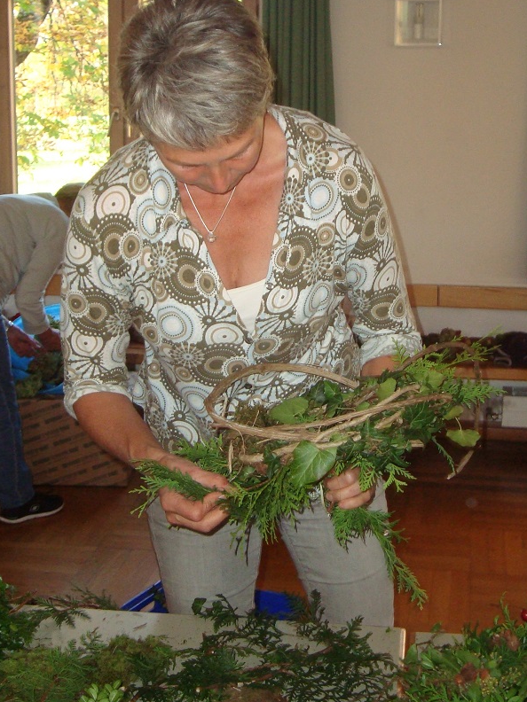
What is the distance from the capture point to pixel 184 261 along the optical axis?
1.43m

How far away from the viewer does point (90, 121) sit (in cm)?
549

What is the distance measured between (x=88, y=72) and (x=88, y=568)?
132 inches

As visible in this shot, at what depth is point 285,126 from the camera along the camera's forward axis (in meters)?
1.47

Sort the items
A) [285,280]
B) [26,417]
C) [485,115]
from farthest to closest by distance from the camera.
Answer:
1. [485,115]
2. [26,417]
3. [285,280]

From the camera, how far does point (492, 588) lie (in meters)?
3.11

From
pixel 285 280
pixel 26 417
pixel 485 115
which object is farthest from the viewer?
pixel 485 115

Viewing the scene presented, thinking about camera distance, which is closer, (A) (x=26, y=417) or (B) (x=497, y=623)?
(B) (x=497, y=623)

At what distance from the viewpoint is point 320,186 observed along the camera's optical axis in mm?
1442

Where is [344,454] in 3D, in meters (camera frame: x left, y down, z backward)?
(-0.10, 0.13, -1.11)

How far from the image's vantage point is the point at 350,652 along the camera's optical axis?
1214 millimetres

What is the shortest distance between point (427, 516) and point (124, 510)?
1308 mm

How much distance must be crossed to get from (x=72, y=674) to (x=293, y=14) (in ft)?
14.2

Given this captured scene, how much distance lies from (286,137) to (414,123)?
3.66 m

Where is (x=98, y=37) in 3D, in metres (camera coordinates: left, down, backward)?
(1.01, -1.93, -5.37)

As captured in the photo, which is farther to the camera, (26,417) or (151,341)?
(26,417)

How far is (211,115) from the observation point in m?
1.18

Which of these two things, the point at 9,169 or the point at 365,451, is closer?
the point at 365,451

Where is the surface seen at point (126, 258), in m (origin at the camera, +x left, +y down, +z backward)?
(0.22, -0.15, -1.43)

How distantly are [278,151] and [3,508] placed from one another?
2750 mm

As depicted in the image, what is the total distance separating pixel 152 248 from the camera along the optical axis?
143cm

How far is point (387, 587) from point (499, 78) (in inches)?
154

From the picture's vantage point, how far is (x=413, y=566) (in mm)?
3298
